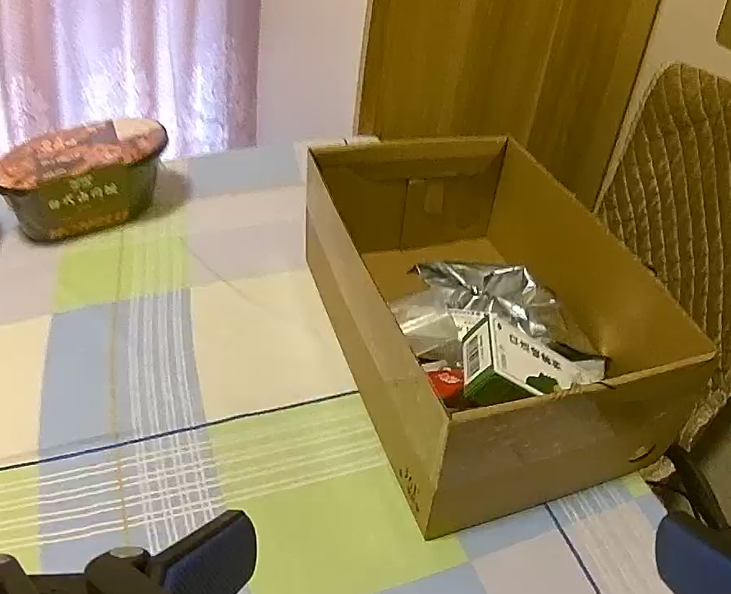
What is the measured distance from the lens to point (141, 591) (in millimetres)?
79

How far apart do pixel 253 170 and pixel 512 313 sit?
0.437 meters

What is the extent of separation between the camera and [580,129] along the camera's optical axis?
1.017 m

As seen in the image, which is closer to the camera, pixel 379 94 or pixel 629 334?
pixel 629 334

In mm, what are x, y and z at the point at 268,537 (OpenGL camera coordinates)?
(-71, -162, -395)

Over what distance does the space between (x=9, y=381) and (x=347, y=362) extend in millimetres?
314

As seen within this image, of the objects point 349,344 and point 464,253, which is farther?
point 464,253

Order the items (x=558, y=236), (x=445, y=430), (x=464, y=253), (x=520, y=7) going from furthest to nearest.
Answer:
(x=520, y=7) > (x=464, y=253) > (x=558, y=236) > (x=445, y=430)

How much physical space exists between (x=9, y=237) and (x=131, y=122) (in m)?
0.199

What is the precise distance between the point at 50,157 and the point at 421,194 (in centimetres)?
41.9

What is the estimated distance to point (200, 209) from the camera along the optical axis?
2.318ft

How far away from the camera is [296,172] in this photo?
0.791m

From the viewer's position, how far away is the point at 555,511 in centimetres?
41.8

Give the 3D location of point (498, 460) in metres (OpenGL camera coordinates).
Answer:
(0.080, -0.099, -0.357)

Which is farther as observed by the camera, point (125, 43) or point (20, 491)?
point (125, 43)

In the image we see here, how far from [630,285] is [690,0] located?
26.71 inches

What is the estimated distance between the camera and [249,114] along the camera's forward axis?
1.678 meters

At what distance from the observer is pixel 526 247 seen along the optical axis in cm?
61.4

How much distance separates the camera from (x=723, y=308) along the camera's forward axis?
2.520ft

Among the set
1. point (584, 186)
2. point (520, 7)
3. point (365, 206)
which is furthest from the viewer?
point (584, 186)

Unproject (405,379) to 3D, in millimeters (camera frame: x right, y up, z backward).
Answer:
(24, -51, -374)

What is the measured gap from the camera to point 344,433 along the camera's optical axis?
0.472 m

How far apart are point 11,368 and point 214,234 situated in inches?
10.54
